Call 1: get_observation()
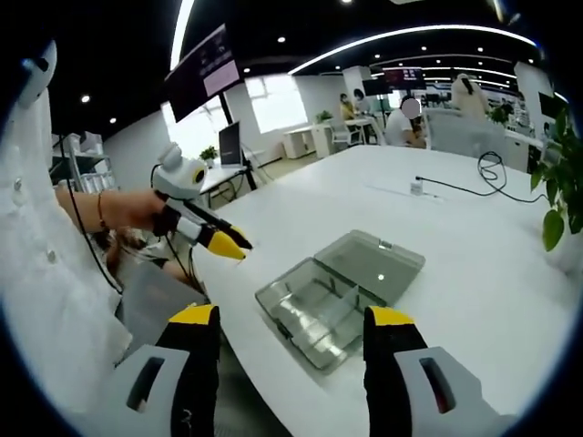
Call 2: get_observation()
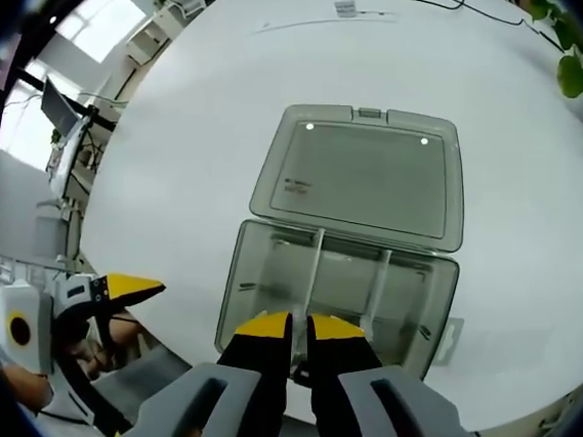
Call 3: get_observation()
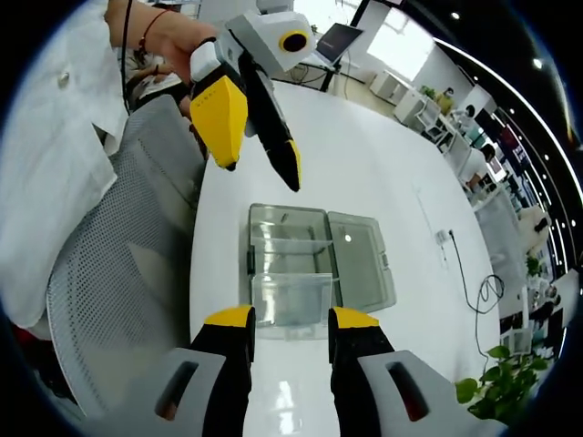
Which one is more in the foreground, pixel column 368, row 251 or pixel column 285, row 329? pixel column 285, row 329
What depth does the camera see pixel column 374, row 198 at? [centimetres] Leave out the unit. 42.5
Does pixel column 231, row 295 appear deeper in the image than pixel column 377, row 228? nope
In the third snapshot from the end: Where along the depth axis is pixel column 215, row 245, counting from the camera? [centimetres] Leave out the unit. 23.5
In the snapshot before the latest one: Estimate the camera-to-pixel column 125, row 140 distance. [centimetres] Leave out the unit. 40.0
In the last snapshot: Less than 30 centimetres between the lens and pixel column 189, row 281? yep
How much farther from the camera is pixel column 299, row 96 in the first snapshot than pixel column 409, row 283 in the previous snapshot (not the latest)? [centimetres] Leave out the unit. 483.5
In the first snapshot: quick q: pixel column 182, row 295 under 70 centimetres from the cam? yep
